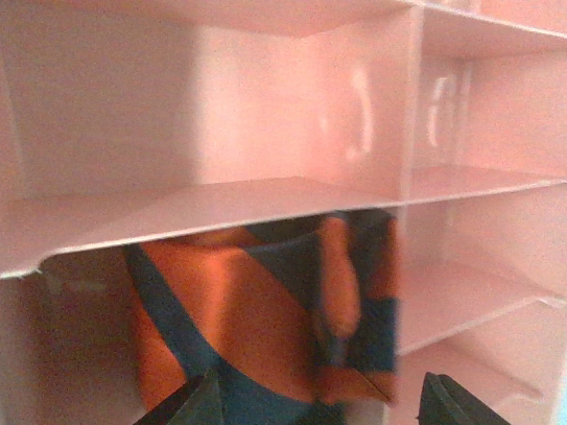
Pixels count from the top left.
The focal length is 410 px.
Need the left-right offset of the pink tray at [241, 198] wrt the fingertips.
left 1.0 inches
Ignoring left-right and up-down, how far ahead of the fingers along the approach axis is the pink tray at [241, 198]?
2.2 inches
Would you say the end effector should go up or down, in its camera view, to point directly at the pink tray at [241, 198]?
up
